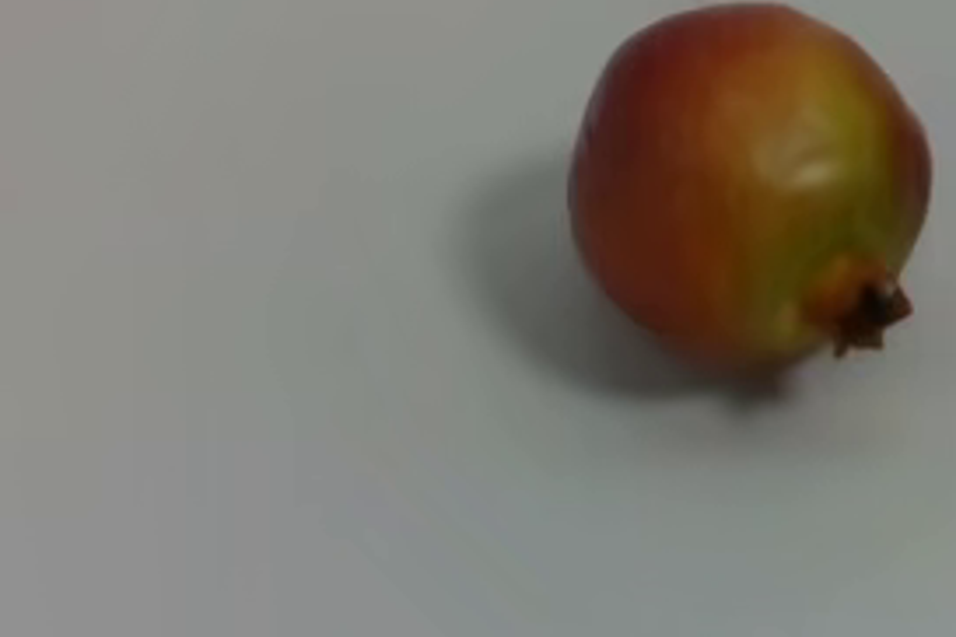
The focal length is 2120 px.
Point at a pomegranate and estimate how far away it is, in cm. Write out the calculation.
Position in the image: (747, 159)
Edges: (751, 5), (751, 365)
Size in the image = 365 - 5 = 360 px
Actual size ~ 6.4 cm
Distance from the camera = focal length * actual size / size in the image = 2120 * 6.4 / 360 = 37.7 cm
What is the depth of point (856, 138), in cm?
36.5
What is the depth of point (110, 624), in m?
0.382
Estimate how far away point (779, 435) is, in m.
0.410
